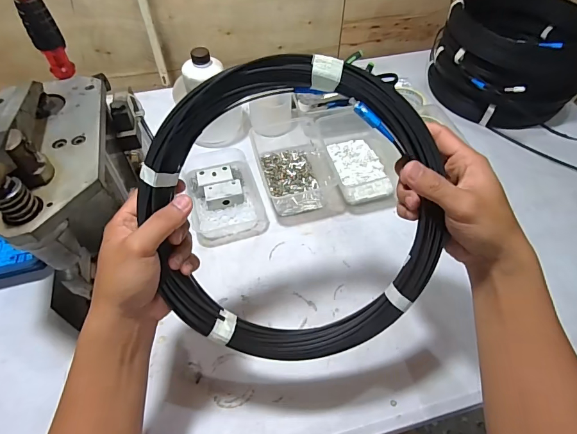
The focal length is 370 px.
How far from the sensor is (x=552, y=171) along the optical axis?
0.671 metres

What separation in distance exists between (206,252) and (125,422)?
0.945 feet

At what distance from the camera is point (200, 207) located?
623mm

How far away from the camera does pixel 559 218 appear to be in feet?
1.986

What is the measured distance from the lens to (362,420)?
0.428 metres

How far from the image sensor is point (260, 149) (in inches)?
27.71

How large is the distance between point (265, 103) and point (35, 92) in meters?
0.403

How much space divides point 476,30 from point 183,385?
2.460ft

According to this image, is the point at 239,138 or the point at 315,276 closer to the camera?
the point at 315,276

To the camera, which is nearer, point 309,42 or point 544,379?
point 544,379

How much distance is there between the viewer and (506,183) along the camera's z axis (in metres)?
0.669

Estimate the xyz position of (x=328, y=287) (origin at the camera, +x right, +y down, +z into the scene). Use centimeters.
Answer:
(5.9, 10.4, 54.2)

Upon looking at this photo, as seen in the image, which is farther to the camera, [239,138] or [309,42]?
[309,42]

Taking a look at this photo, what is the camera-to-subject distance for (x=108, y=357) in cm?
30.3

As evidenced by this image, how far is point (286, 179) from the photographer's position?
652mm

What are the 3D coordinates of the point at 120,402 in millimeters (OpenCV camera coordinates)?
(-142, 157, 310)

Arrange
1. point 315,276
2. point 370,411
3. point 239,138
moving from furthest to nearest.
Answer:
point 239,138 → point 315,276 → point 370,411

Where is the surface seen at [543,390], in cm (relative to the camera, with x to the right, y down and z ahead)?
(21.2, 14.4, 30.5)

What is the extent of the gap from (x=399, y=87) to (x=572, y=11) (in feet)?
1.210

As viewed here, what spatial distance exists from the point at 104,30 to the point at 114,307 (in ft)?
2.445

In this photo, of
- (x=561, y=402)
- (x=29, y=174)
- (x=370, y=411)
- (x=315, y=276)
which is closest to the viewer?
(x=561, y=402)

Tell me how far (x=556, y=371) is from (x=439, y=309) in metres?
0.202

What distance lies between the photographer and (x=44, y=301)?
20.22 inches
